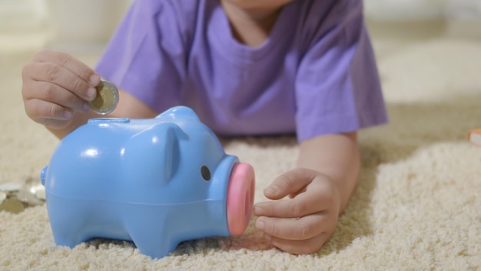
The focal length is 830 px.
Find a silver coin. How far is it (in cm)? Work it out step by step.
Pixel: (105, 98)
Endpoints: (99, 113), (110, 82)
Size in the image = √((110 - 99)² + (113 - 82)²) = 33 px
Actual size ≈ 2.5 cm
Depth = focal length × actual size / size in the image = 830 × 2.5 / 33 = 62.9 cm
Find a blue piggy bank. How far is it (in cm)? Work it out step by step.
Pixel: (147, 183)
Endpoints: (42, 182), (253, 185)
Size in the image = √((253 - 42)² + (185 - 182)²) = 211 px
Actual size ≈ 14.7 cm
Depth = focal length × actual size / size in the image = 830 × 14.7 / 211 = 57.8 cm
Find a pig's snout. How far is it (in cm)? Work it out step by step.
Pixel: (240, 198)
Endpoints: (236, 234), (243, 163)
Size in the image = √((243 - 236)² + (234 - 163)²) = 71 px
Actual size ≈ 5.0 cm
Depth = focal length × actual size / size in the image = 830 × 5.0 / 71 = 58.5 cm
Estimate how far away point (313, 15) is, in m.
0.82
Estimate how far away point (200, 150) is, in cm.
58.7
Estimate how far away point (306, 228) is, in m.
0.60
